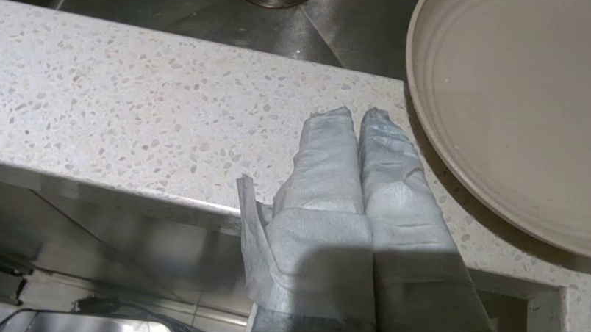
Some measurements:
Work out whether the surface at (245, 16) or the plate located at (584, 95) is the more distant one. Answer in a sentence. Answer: The surface at (245, 16) is further.
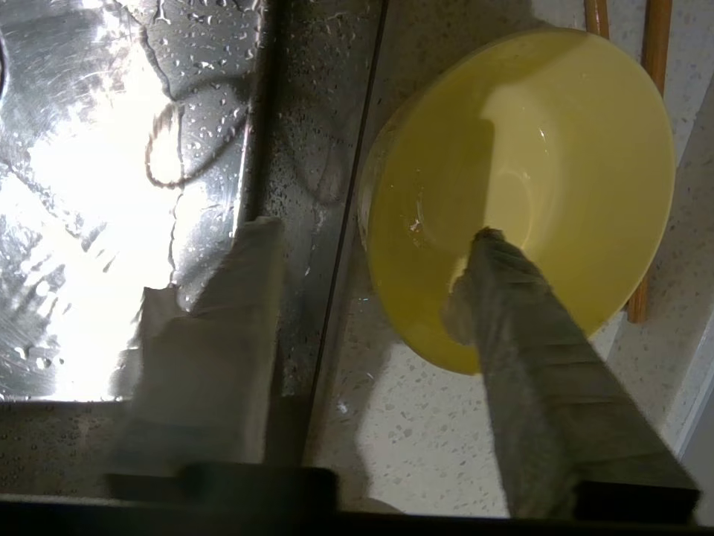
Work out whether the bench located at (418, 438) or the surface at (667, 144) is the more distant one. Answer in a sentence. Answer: The bench located at (418, 438) is further.
